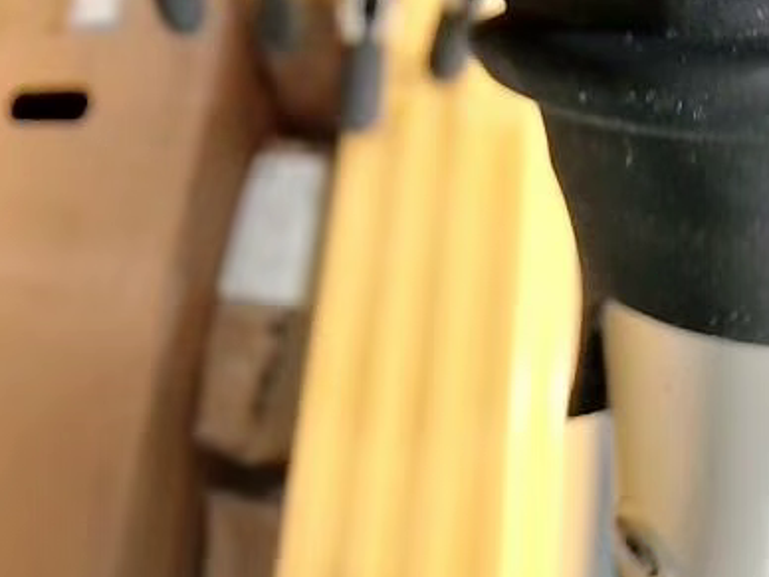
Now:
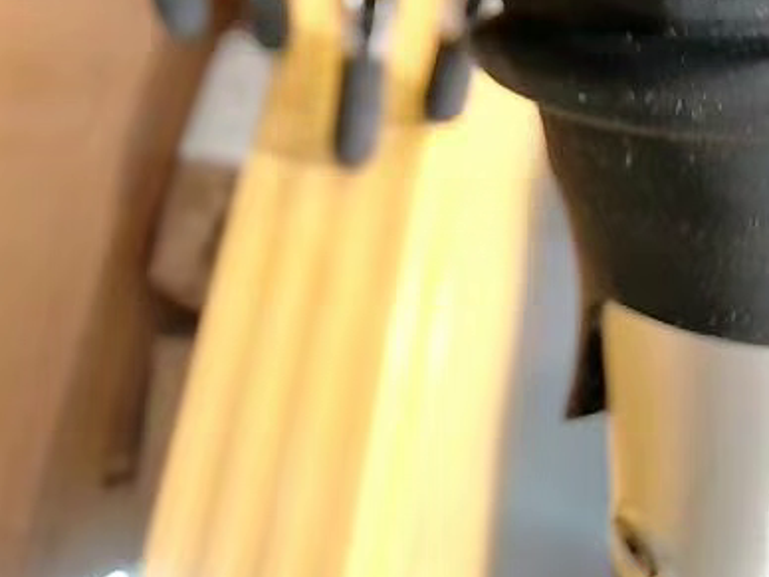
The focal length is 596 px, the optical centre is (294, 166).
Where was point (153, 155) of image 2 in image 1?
[192, 298]
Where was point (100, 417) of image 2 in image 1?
out of view
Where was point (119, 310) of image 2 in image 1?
[168, 474]
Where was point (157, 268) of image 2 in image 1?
[203, 425]
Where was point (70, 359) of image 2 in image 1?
[118, 545]
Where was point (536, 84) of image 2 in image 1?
on the gripper
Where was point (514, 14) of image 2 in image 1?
on the gripper
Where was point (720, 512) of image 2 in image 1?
on the gripper
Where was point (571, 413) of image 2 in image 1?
on the gripper
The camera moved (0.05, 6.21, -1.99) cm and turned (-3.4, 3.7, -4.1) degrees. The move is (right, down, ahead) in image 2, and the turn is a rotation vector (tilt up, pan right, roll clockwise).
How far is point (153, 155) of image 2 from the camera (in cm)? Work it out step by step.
Same point in image 1: (192, 298)
Lens distortion: small
Corrected for the turn = (192, 298) rotated by (3.4, -3.7, 4.1) degrees = (145, 254)
Disparity in y = 254 − 155 = 99 px
Pixels from centre = 254 − 166 = 88 px
Depth = (focal length × move down − pixels from centre × move ahead) / disparity = (596 × 6.21 − 88 × (-1.99)) / 99 = (3701.16 − (-175.12)) / 99 = 3876.28 / 99 = 39.2 cm
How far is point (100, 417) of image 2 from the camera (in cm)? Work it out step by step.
Same point in image 1: out of view, so can't triangulate
Depth by eye ≈ 36.2 cm
